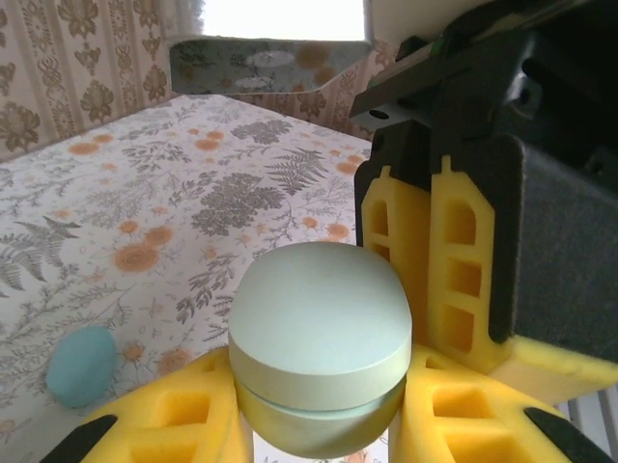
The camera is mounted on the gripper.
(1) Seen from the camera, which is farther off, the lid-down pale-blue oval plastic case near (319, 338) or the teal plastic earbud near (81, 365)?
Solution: the teal plastic earbud
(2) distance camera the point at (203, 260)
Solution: about 41.6 cm
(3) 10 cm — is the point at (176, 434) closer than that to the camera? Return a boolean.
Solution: true
